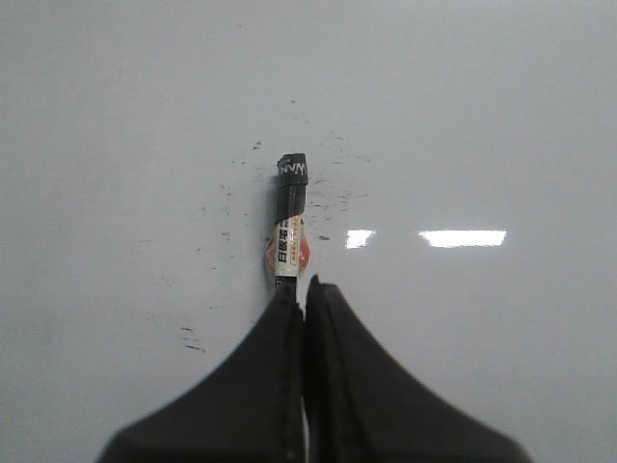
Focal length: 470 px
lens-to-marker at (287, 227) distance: 30 centimeters.
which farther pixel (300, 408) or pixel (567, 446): Pixel (567, 446).
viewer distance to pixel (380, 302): 33 centimeters.
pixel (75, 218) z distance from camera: 33 centimeters.
